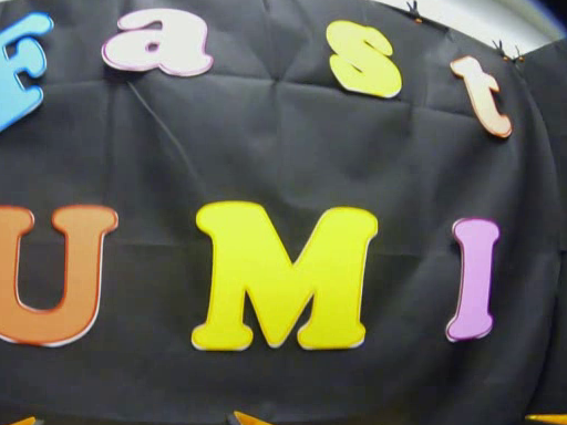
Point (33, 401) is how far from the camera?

44.9 centimetres.

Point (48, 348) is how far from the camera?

47.6 centimetres.

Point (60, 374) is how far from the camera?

47.6 centimetres.

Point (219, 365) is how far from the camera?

57.1 centimetres.

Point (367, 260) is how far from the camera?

67.5 centimetres.

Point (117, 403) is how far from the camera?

50.6 centimetres.

